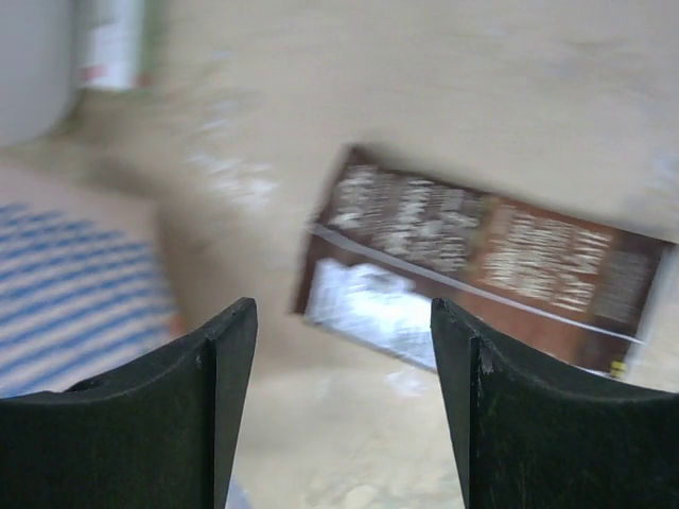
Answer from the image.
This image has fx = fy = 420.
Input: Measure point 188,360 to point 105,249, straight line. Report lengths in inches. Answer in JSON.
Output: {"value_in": 11.9}
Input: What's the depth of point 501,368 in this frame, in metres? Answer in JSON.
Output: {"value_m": 0.084}
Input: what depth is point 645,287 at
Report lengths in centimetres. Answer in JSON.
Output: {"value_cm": 32.0}
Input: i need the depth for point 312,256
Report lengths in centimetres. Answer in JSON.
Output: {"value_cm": 36.5}
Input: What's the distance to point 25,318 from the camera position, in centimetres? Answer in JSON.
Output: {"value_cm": 27.8}
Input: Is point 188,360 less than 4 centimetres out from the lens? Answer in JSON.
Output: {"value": false}
